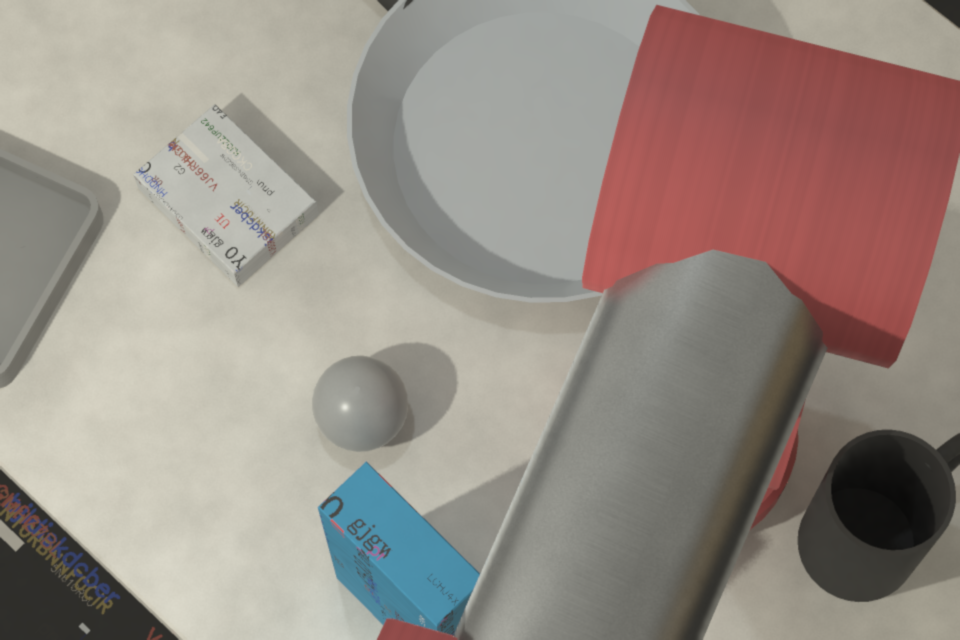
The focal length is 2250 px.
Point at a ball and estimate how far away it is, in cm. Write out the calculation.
Pixel: (360, 403)
Endpoints: (326, 369), (393, 436)
Span in the image = sqrt((393 - 326)^2 + (436 - 369)^2) = 95 px
True span ≈ 5.5 cm
Depth = focal length * true span / span in the image = 2250 * 5.5 / 95 = 130.3 cm
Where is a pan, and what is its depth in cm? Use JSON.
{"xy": [494, 133], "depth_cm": 141.4}
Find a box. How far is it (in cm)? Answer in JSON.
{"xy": [394, 555], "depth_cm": 115.9}
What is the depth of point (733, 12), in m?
1.446
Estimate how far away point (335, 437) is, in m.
1.313
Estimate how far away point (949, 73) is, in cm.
143.2
